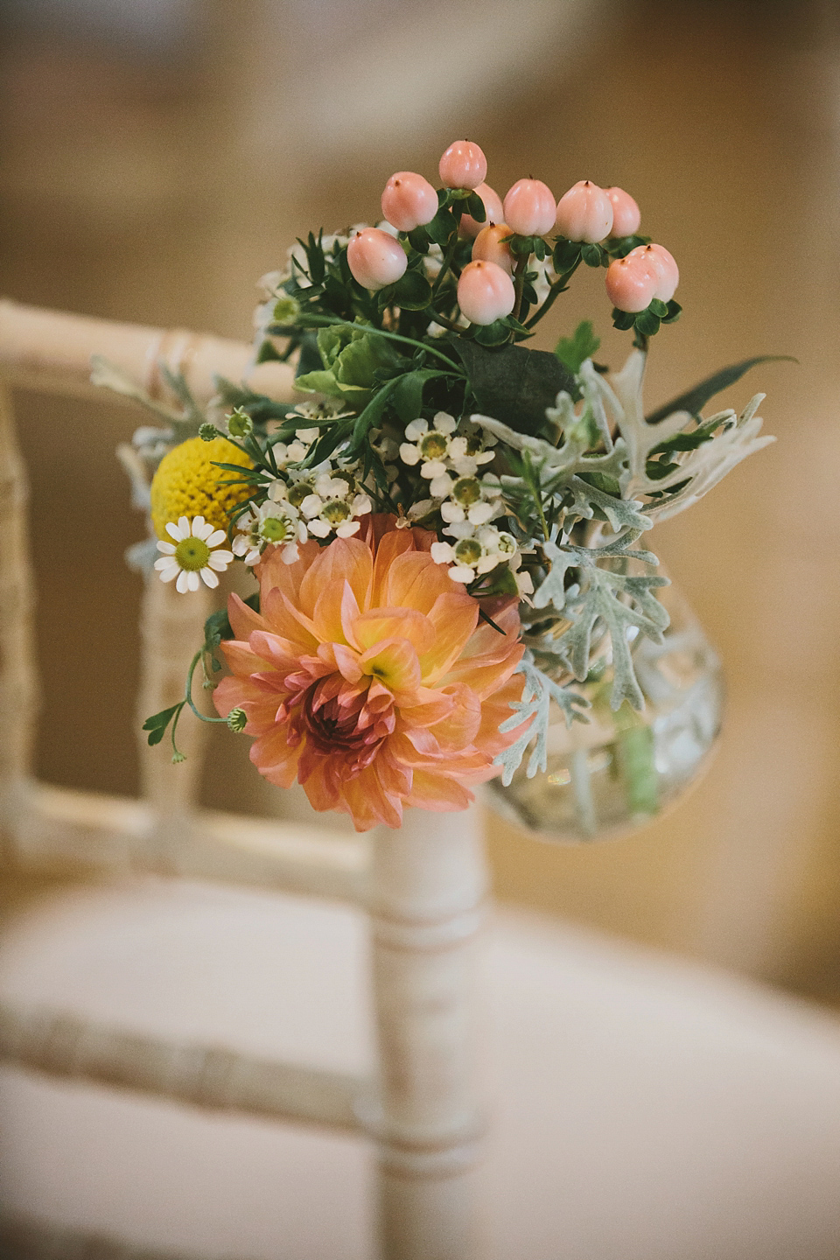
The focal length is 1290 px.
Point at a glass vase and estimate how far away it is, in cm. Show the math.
Position in the image: (626, 741)
Endpoints: (538, 835), (711, 647)
Apparent span = √((711 − 538)² + (835 − 647)²) = 255 px
Actual span ≈ 8.7 cm
Distance from the camera = focal length × actual span / apparent span = 1290 × 8.7 / 255 = 44.0 cm
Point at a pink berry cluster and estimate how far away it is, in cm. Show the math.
Position in the image: (516, 238)
Endpoints: (355, 234), (675, 263)
Apparent span = √((675 − 355)² + (263 − 234)²) = 321 px
Actual span ≈ 8.4 cm
Distance from the camera = focal length × actual span / apparent span = 1290 × 8.4 / 321 = 33.8 cm
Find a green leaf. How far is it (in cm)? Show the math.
Position in the image: (713, 387)
Endpoints: (647, 421), (788, 354)
Apparent span = √((788 − 647)² + (421 − 354)²) = 156 px
Actual span ≈ 4.8 cm
Distance from the camera = focal length × actual span / apparent span = 1290 × 4.8 / 156 = 39.7 cm
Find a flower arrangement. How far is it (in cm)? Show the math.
Position in the image: (432, 494)
Endpoints: (301, 781), (578, 182)
Apparent span = √((578 − 301)² + (781 − 182)²) = 660 px
Actual span ≈ 17.4 cm
Distance from the camera = focal length × actual span / apparent span = 1290 × 17.4 / 660 = 34.0 cm
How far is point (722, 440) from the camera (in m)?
0.336
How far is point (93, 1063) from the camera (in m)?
0.572
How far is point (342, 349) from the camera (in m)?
0.353
